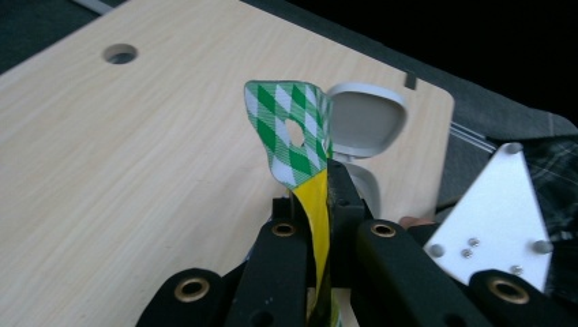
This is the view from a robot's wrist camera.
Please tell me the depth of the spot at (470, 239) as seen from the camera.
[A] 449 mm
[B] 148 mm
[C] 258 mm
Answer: [B] 148 mm
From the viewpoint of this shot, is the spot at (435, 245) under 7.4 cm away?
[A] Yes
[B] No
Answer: [B] No
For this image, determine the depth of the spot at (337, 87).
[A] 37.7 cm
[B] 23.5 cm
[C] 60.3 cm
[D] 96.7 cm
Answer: [B] 23.5 cm
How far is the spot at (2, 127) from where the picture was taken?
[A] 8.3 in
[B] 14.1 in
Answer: [B] 14.1 in
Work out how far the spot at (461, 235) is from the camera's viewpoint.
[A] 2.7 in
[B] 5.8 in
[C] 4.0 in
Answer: [B] 5.8 in
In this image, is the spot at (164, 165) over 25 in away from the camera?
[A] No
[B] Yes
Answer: [A] No
